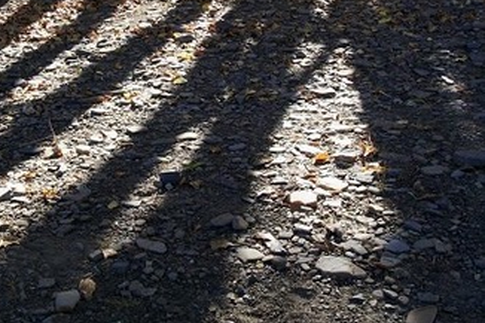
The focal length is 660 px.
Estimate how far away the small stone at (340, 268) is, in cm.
408.4
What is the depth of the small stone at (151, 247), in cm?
441.4
